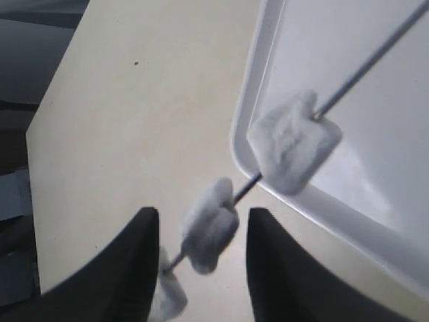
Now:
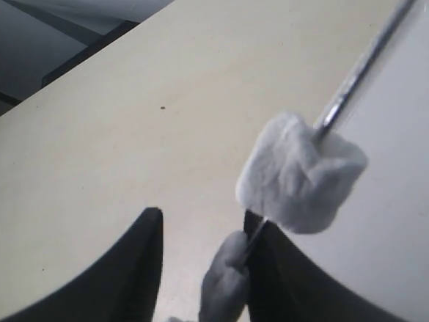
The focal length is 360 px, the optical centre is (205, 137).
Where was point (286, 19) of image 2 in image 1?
out of view
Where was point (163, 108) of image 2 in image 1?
[136, 63]
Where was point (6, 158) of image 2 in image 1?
[44, 160]
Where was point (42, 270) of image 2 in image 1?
[96, 246]
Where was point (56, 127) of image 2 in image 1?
[68, 119]
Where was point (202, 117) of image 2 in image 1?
[168, 59]
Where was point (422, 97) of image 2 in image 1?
out of view
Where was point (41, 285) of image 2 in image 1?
hidden
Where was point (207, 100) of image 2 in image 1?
[168, 39]
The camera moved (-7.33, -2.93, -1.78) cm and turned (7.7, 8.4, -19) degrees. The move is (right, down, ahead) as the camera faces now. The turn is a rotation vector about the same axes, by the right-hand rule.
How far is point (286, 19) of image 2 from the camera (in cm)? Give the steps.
Same point in image 1: out of view, so can't triangulate
Depth by eye ≈ 38.0 cm
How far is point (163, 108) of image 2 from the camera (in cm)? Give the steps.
Same point in image 1: (136, 63)
Lens distortion: small
Without the rotation = (136, 63) rotated by (-7.7, -8.4, 19) degrees = (103, 83)
Disparity in x = 103 - 163 = -60 px
Pixels from centre = 103 - 205 = -102 px
Depth = (focal length * move right - pixels from centre * move ahead) / disparity = (360 * (-7.33) - (-102) * (-1.78)) / (-60) = (-2638.8 - 181.56) / (-60) = -2820.36 / (-60) = 47.0 cm
